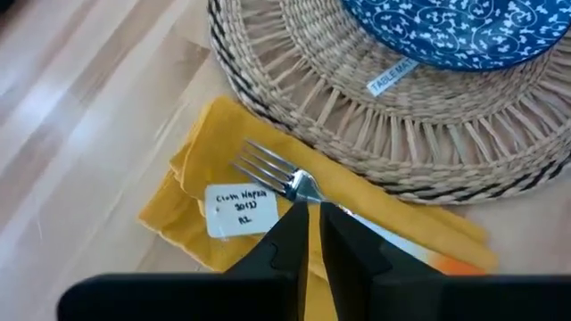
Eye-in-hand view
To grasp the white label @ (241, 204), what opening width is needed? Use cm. About 4.7 cm, judging by the image.
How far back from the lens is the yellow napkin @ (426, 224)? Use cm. I'd say 20.1 cm.
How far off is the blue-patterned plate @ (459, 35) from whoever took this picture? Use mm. Approximately 238 mm.
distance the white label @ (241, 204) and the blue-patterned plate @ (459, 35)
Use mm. About 224 mm apart.
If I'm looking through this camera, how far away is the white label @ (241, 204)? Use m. Around 0.195 m.
